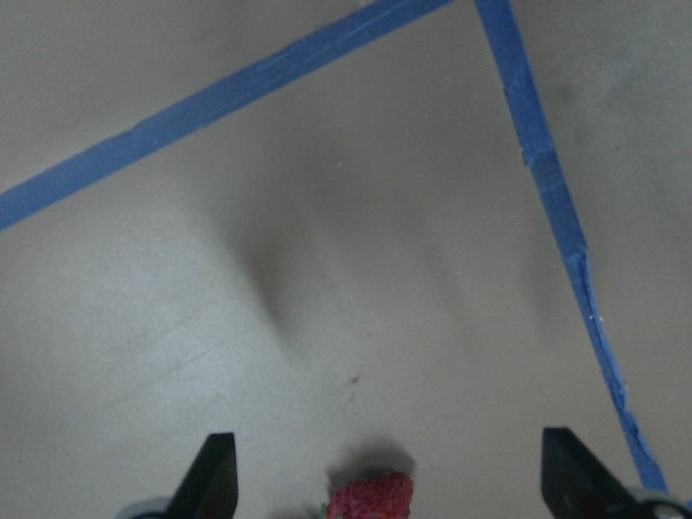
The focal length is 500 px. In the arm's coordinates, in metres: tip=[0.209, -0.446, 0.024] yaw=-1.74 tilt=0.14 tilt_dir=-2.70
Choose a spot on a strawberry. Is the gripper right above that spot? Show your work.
Strawberry: pixel (381, 497)
Where the gripper would land: (373, 394)
Gap right in the image ≈ 0.000 m
Gap up in the image ≈ -0.032 m
Image right, in the arm's axes = (cos(yaw), sin(yaw)) = (cos(-1.74), sin(-1.74)) = (-0.168, -0.986)
Image up, in the arm's axes = (-sin(yaw), cos(yaw)) = (0.986, -0.168)
Move = gap right × image right + gap up × image up = 0.000 × (-0.168, -0.986) + (-0.032) × (0.986, -0.168) = (-0.032, 0.005) m
Target = tip + move = (0.209, -0.446) + (-0.032, 0.005) = (0.177, -0.441) m
Length of the move = √((-0.032)² + 0.005²) = 0.032 m
Lined up (within 0.02 m)? 0.032 ≥ 0.02, so no
